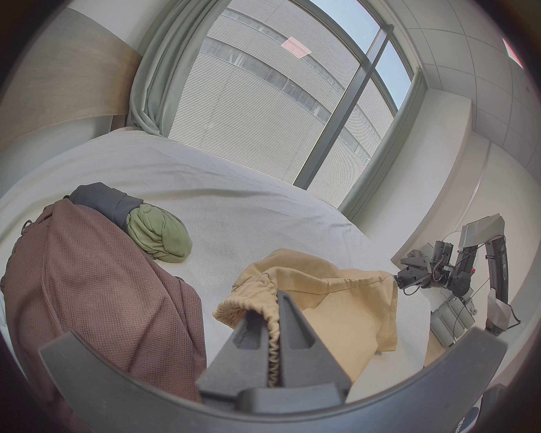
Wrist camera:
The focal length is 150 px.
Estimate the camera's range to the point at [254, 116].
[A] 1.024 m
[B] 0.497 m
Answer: [A]
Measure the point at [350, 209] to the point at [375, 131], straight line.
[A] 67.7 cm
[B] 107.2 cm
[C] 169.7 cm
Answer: [B]
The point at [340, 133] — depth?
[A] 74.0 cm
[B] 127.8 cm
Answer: [B]
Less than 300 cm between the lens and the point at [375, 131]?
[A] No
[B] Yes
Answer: [B]
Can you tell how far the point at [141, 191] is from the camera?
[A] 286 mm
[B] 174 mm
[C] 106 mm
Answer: [A]
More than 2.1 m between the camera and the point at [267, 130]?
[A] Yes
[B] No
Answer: [B]
